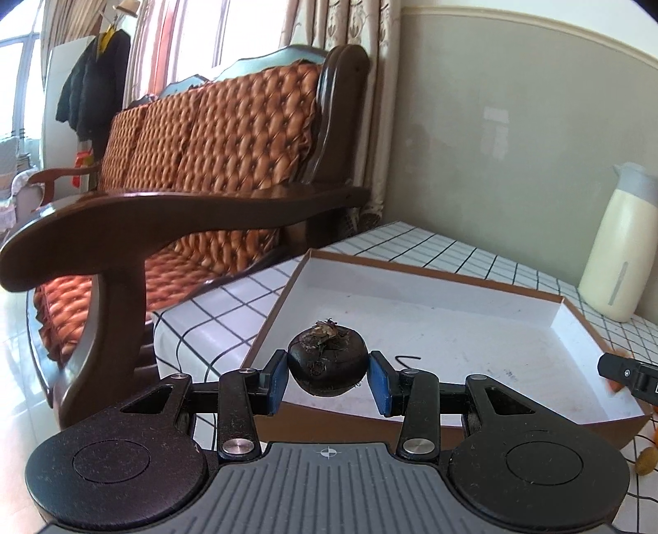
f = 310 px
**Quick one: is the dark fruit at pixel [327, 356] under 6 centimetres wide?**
Yes

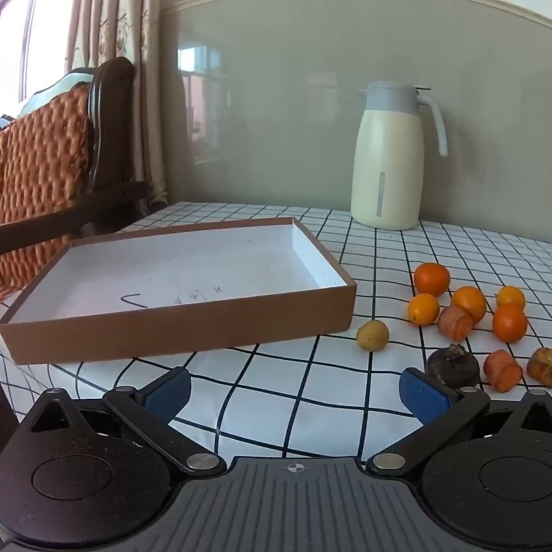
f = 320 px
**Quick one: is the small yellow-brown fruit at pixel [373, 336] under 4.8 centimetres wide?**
Yes

